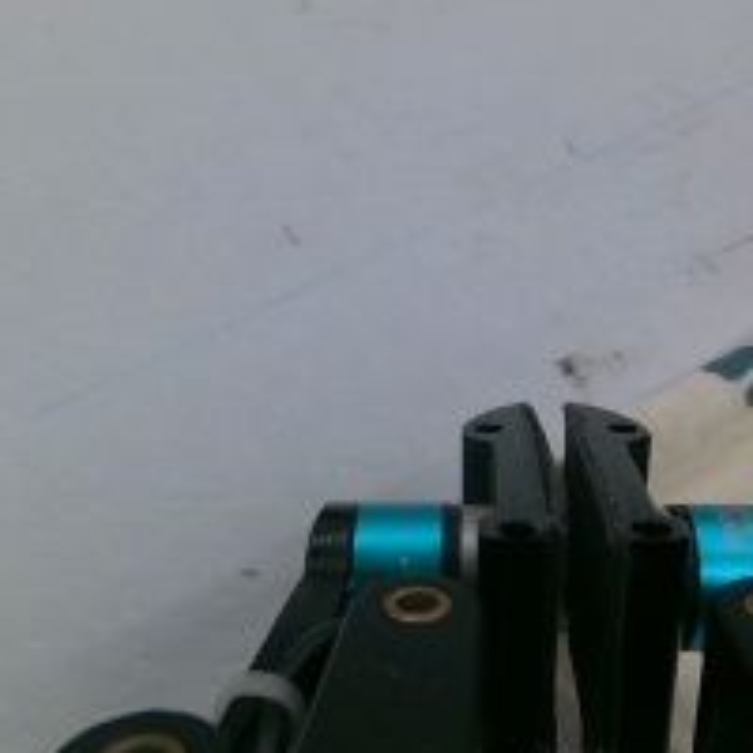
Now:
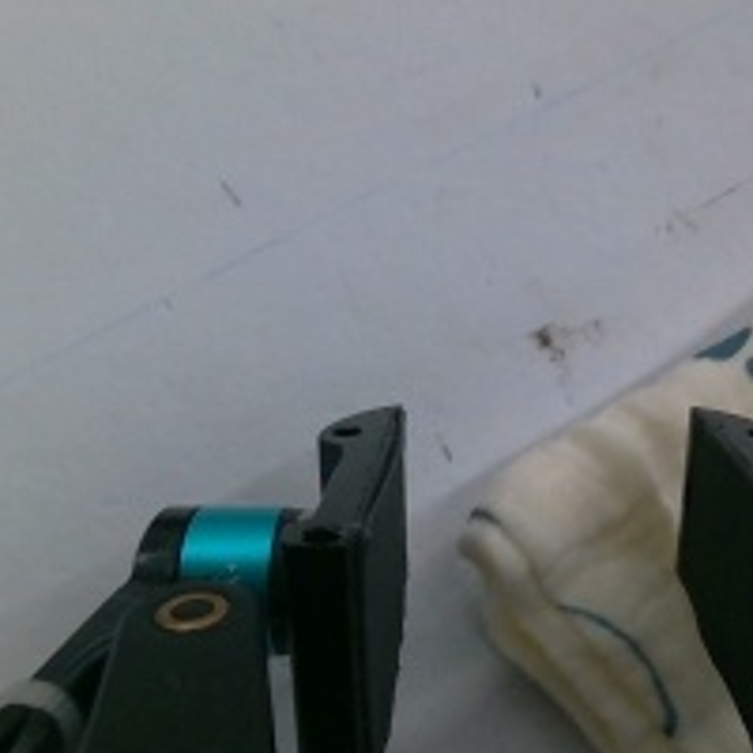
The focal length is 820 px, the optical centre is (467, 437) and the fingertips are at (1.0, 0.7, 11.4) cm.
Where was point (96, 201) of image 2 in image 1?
[173, 240]
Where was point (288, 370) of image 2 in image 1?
[333, 389]
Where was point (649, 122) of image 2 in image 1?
[676, 176]
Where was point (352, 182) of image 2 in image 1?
[399, 227]
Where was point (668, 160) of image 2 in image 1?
[692, 209]
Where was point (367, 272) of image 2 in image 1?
[409, 305]
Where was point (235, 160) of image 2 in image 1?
[295, 207]
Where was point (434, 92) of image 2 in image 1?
[477, 149]
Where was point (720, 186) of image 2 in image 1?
[742, 233]
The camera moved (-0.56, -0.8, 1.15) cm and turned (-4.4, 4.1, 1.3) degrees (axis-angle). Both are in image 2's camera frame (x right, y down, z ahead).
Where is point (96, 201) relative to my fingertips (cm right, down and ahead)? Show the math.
In image 1: (173, 240)
Lens distortion: small
With the camera's turn undone = (173, 240) rotated by (4.4, -4.1, -1.3) degrees = (92, 173)
Parallax in y = 173 - 201 = -28 px
Pixels from centre = 173 - 437 = -264 px
Depth = (focal length * move down - pixels from centre * move ahead) / parallax = (820 * (-0.8) - (-264) * 1.15) / (-28) = (-656 - (-303.6)) / (-28) = -352.4 / (-28) = 12.6 cm
Right of the camera = (x - centre x) * depth / focal length = (96 - 467) * 12.6 / 820 = -5.7 cm
Down from the camera = (y - centre y) * depth / focal length = (201 - 437) * 12.6 / 820 = -3.6 cm
Offset = (right, down, depth) - fingertips = (-5.7, -3.6, 12.6) - (1.0, 0.7, 11.4) = (-6.7, -4.3, 1.2) cm
Between the fingers? no
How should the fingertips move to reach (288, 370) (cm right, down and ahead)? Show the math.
In image 1: (333, 389)
Lens distortion: small
With the camera's turn undone = (333, 389) rotated by (4.4, -4.1, -1.3) degrees = (269, 328)
Parallax in y = 328 - 370 = -42 px
Pixels from centre = 328 - 437 = -109 px
Depth = (focal length * move down - pixels from centre * move ahead) / parallax = (820 * (-0.8) - (-109) * 1.15) / (-42) = (-656 - (-125.35)) / (-42) = -530.65 / (-42) = 12.6 cm
Right of the camera = (x - centre x) * depth / focal length = (288 - 467) * 12.6 / 820 = -2.8 cm
Down from the camera = (y - centre y) * depth / focal length = (370 - 437) * 12.6 / 820 = -1.0 cm
Offset = (right, down, depth) - fingertips = (-2.8, -1.0, 12.6) - (1.0, 0.7, 11.4) = (-3.8, -1.7, 1.2) cm
Between the fingers? no
